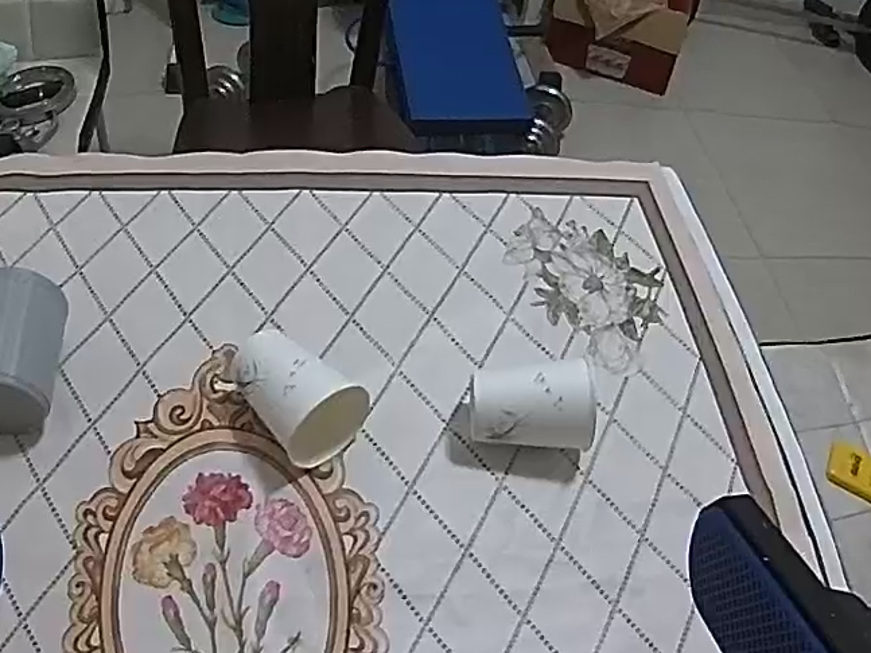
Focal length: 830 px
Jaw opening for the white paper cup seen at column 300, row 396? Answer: ~0.062 metres.
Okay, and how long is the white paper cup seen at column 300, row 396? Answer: ~0.104 metres.
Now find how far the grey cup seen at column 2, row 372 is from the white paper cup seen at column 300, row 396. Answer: ~0.214 metres.
